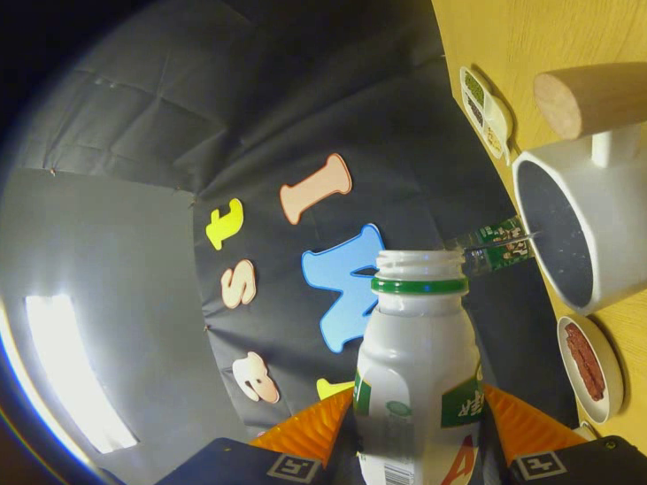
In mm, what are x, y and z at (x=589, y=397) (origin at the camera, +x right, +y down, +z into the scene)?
(400, 288, 248)

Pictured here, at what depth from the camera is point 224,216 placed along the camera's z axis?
4.184 feet

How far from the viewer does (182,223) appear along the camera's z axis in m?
1.498

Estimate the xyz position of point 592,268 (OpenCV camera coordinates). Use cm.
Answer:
(9.3, 0.8, 7.0)

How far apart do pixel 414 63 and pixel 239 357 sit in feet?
4.637

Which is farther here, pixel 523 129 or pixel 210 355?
pixel 210 355

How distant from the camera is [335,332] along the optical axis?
841mm

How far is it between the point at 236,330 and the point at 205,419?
715mm

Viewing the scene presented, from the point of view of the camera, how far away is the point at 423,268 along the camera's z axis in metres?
0.093

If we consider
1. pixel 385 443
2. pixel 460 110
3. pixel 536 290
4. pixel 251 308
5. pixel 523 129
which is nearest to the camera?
pixel 385 443

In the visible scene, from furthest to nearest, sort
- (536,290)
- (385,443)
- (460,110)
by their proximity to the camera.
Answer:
(460,110), (536,290), (385,443)

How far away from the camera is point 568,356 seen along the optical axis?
32.2 cm

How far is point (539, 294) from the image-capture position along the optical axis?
1.791 feet

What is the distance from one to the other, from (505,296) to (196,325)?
1.363 meters

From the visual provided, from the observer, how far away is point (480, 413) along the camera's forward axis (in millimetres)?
85

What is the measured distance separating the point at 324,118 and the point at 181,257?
3.500 ft

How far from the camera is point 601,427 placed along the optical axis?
23.5 cm

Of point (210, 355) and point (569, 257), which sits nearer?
point (569, 257)

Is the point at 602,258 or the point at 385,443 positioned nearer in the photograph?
the point at 602,258

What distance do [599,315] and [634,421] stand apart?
0.653 feet

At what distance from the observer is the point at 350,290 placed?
84.0 centimetres

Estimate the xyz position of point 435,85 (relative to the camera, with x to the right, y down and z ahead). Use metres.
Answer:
(0.329, -0.654, 0.840)

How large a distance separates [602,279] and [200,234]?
4.904ft
